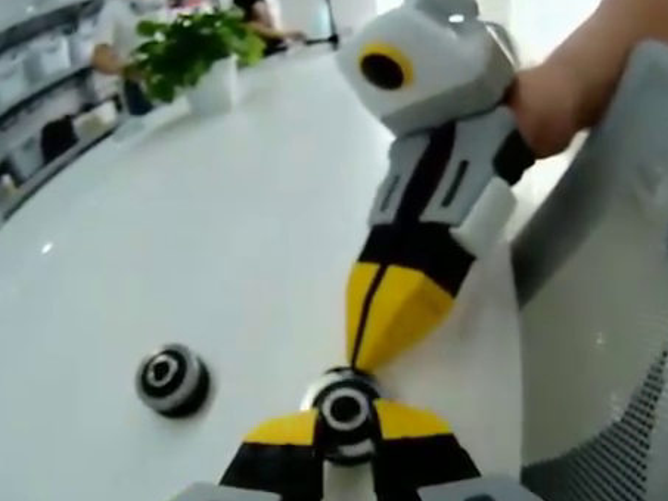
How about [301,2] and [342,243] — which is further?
[301,2]

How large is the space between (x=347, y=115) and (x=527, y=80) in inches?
14.69

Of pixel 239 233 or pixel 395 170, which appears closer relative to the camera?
pixel 395 170

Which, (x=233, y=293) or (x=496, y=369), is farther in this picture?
(x=233, y=293)

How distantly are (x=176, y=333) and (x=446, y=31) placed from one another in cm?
22.8

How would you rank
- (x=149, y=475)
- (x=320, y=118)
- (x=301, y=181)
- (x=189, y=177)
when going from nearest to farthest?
(x=149, y=475) < (x=301, y=181) < (x=189, y=177) < (x=320, y=118)

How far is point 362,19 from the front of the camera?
3.951m

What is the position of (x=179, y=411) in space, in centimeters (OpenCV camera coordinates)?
(-8.2, 8.4, 13.5)

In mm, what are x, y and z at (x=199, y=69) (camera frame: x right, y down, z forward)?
(-303, -411, 578)

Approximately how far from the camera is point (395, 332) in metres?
0.122

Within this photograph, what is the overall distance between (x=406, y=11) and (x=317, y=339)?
0.569 feet

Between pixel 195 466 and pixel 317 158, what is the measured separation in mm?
323

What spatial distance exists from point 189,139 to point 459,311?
56.3 cm

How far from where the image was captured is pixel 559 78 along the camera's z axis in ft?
0.422

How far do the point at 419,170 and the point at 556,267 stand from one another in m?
0.133

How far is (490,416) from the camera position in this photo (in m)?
0.121

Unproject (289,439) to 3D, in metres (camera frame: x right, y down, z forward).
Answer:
(-0.013, 0.056, 0.080)

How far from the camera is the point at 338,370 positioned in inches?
5.47

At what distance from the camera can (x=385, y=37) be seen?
0.114 meters

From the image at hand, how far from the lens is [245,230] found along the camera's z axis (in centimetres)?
26.2

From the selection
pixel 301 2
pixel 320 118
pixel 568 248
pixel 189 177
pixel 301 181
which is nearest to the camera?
pixel 568 248

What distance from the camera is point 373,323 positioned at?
0.413 feet

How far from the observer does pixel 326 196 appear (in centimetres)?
28.3
